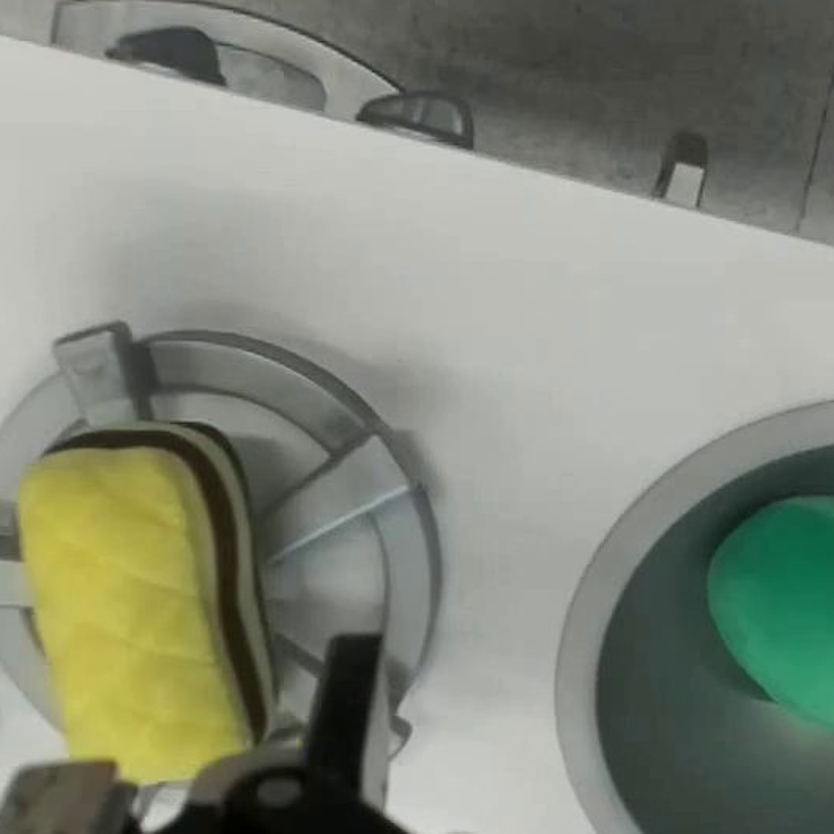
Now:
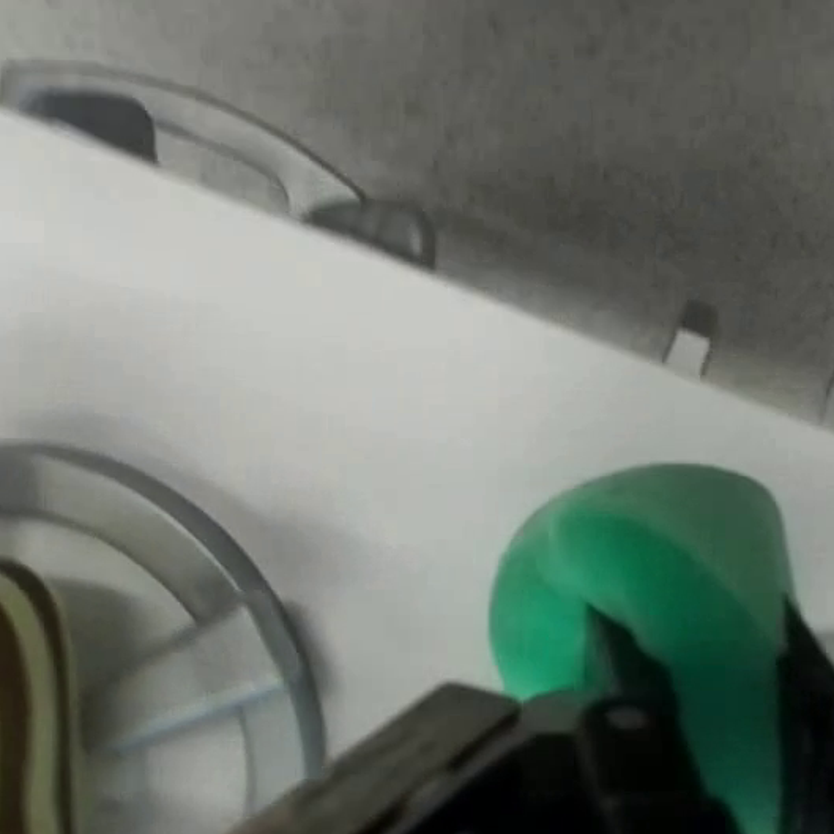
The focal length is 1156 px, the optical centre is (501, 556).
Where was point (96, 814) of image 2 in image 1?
[273, 607]
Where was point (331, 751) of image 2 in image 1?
[444, 543]
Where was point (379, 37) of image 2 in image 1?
out of view
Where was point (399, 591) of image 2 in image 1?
[485, 410]
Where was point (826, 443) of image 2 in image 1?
[808, 249]
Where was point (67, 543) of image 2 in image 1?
[220, 406]
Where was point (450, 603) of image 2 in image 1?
[525, 414]
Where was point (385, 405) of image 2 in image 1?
[456, 263]
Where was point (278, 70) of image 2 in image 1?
out of view
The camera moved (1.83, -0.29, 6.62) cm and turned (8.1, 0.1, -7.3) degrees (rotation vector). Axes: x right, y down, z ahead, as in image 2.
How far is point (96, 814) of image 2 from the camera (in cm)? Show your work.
In image 1: (273, 607)
Lens distortion: small
Without the rotation = (273, 607) rotated by (-8.1, -0.1, 7.3) degrees = (252, 742)
Shift in x = 252 - 96 = 156 px
Pixels from centre = 252 - 501 = -249 px
Depth = (focal length * move right - pixels from centre * move ahead) / shift = (1156 * 1.83 - (-249) * 6.62) / 156 = (2115.48 - (-1648.38)) / 156 = 3763.86 / 156 = 24.1 cm
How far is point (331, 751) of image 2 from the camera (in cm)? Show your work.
In image 1: (444, 543)
Lens distortion: small
Without the rotation = (444, 543) rotated by (-8.1, -0.1, 7.3) degrees = (433, 699)
Shift in x = 433 - 331 = 102 px
Pixels from centre = 433 - 501 = -68 px
Depth = (focal length * move right - pixels from centre * move ahead) / shift = (1156 * 1.83 - (-68) * 6.62) / 102 = (2115.48 - (-450.16)) / 102 = 2565.64 / 102 = 25.2 cm
